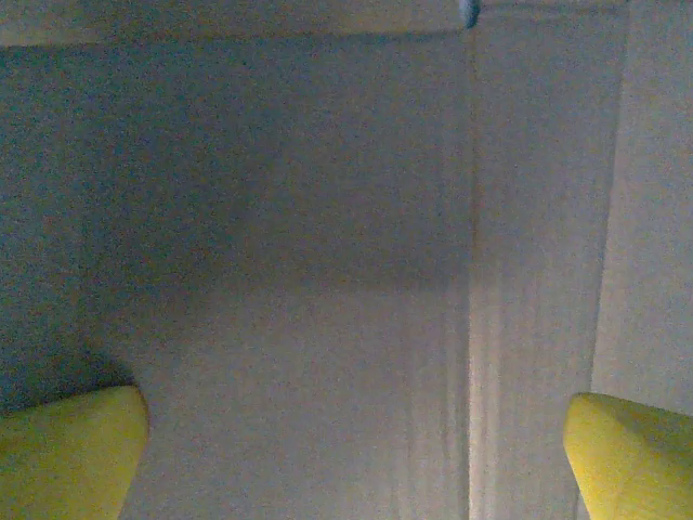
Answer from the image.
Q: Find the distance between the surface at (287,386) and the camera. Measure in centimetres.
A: around 10.6 cm
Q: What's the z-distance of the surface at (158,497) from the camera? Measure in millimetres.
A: around 102 mm
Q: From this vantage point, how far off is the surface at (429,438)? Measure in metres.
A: around 0.128 m
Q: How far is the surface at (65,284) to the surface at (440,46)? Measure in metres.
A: around 0.095 m
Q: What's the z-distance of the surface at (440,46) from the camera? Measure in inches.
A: around 3.8 in
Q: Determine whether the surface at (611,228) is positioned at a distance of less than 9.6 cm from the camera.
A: nope
